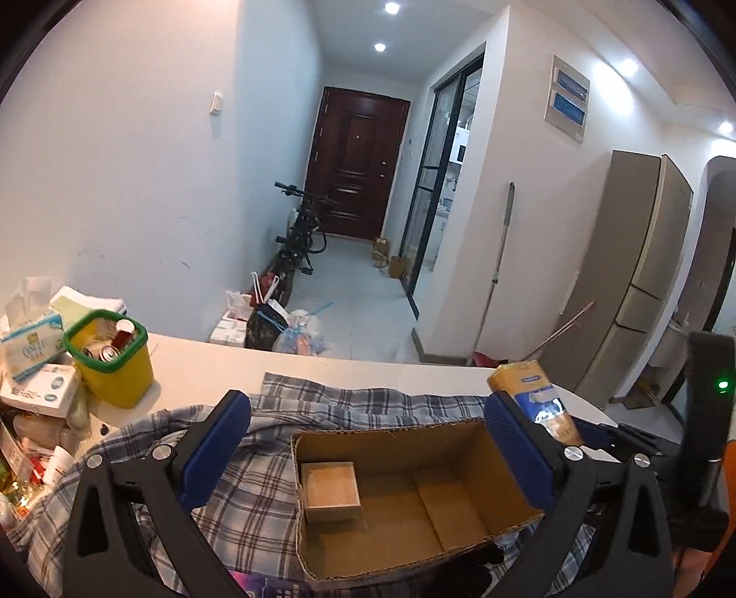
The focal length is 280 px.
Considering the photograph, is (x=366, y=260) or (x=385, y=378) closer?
(x=385, y=378)

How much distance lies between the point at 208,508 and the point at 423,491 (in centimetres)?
23.9

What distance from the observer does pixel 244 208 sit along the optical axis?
1.574m

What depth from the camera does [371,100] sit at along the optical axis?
10.364 ft

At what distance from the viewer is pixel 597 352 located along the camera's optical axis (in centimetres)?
130.9

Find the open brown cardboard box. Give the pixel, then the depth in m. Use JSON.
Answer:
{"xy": [404, 497], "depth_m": 0.268}

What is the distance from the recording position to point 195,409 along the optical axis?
0.902 feet

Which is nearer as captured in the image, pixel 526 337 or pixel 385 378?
pixel 385 378

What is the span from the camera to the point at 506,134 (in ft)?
3.763

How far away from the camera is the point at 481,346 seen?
5.696ft

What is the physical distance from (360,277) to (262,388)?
256.3 cm

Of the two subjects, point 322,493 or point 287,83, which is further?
point 287,83

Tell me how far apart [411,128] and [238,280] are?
9.818ft

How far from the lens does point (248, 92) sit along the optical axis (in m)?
1.048

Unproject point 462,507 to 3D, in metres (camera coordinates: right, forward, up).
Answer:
(0.109, 0.258, -0.230)

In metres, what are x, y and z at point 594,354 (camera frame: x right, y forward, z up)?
(1.401, 1.321, -0.278)

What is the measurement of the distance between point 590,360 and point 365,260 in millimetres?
2657

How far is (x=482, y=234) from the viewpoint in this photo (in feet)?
4.606
